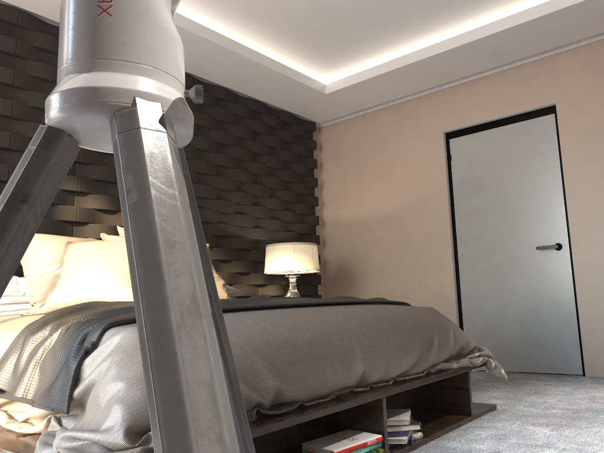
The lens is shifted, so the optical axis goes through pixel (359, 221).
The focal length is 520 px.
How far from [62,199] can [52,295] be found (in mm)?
1202

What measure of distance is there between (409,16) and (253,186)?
6.39ft

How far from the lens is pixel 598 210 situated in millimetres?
3832

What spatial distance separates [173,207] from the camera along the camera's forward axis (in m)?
0.32

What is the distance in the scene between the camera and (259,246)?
4636mm

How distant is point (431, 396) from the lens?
2711 mm

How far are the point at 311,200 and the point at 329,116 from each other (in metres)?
0.89

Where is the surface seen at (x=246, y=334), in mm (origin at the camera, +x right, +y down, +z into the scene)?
(-356, 356, 1637)

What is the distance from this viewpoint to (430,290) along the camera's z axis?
4.62 metres

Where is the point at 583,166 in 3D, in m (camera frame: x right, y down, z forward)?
(1.70, -0.41, 3.93)

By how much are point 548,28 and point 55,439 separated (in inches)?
149

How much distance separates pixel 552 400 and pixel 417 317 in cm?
111

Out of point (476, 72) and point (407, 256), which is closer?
point (476, 72)

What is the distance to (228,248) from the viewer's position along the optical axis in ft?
14.1

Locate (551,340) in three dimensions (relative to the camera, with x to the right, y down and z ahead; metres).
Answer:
(1.48, 0.92, 4.00)

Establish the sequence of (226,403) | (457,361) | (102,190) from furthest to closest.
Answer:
(102,190), (457,361), (226,403)

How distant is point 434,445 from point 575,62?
3.18 metres

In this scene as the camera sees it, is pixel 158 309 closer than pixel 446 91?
Yes

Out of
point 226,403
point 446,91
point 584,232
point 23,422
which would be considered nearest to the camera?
point 226,403

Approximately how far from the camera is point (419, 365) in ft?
7.63

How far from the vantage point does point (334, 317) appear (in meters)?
2.04

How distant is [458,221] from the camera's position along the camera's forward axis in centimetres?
458

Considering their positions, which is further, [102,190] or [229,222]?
[229,222]
